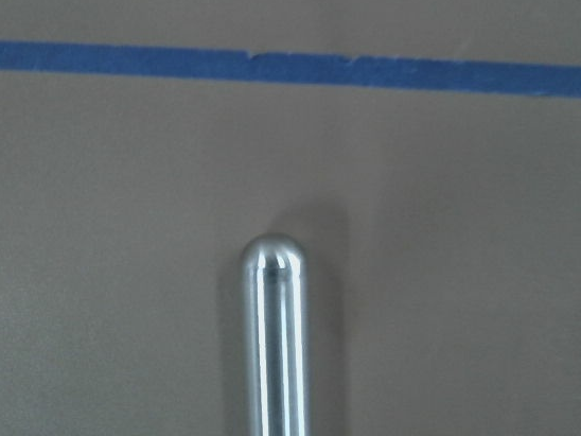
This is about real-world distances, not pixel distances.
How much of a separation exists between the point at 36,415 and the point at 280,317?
114 mm

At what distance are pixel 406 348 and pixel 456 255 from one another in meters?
0.039

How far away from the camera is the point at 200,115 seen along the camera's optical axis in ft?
0.565

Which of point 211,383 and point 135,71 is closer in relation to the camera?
point 135,71

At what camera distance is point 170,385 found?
19.4cm

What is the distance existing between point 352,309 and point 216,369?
0.190ft

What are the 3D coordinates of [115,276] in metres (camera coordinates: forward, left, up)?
(0.188, 0.067, -0.022)

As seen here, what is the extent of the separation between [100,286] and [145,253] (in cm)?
2.4

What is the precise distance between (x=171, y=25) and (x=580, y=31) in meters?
0.133

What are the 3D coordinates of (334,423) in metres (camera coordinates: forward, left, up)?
(0.191, -0.017, -0.080)

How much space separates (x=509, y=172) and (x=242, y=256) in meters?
0.098

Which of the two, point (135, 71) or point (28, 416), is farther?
point (28, 416)

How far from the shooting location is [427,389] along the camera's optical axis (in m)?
0.186

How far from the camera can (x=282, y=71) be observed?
0.547ft

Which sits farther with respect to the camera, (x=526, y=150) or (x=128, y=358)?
(x=128, y=358)

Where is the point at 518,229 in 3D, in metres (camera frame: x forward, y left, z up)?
(0.174, -0.080, -0.004)

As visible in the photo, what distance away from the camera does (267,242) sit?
0.176 metres

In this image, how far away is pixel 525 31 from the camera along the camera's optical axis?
0.522ft

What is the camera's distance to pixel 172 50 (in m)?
0.168

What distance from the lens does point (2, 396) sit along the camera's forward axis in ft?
0.660

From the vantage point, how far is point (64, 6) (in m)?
0.167
